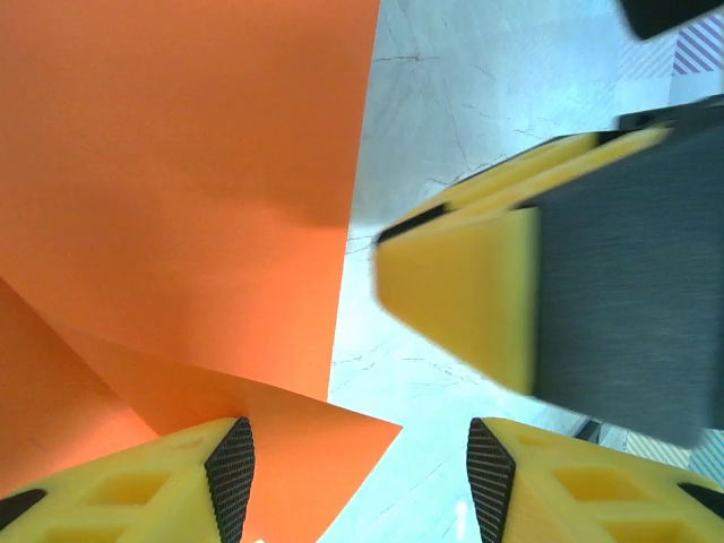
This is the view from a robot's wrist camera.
TCP vertical move in camera frame for the orange sheet at <179, 136> = up
required lateral move for the orange sheet at <179, 136> = left
